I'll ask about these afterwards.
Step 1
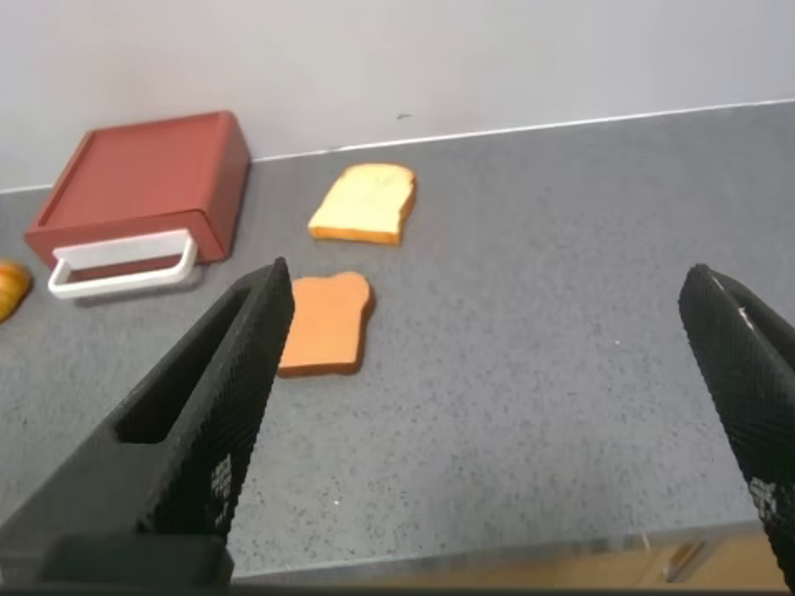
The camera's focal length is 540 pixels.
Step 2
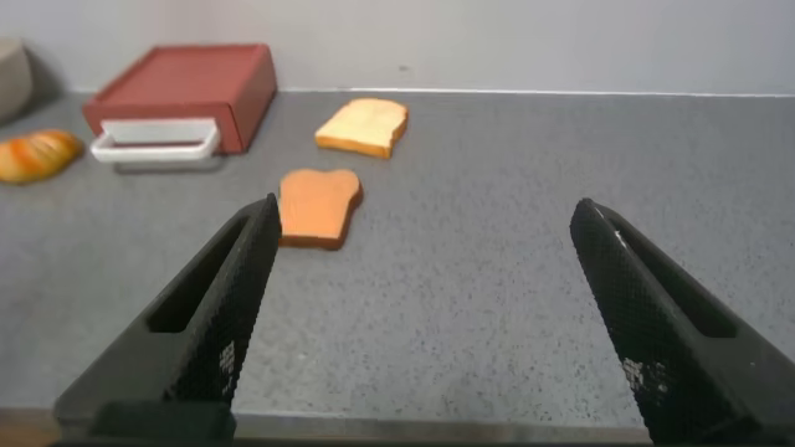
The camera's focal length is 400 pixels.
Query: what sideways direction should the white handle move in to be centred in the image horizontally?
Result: Right.
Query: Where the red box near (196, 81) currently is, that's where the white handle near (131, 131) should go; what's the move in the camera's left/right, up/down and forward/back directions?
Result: Right 6.5 cm / up 8.4 cm / forward 4.6 cm.
